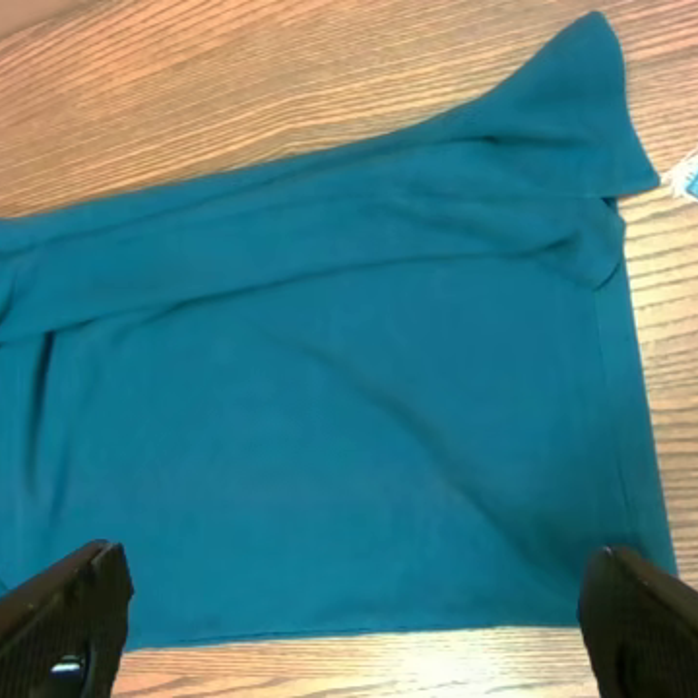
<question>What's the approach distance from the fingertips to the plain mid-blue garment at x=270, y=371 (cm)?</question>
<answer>33.0 cm</answer>
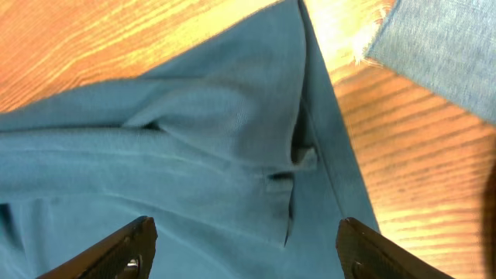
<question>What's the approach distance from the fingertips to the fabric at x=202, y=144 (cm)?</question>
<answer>11.6 cm</answer>
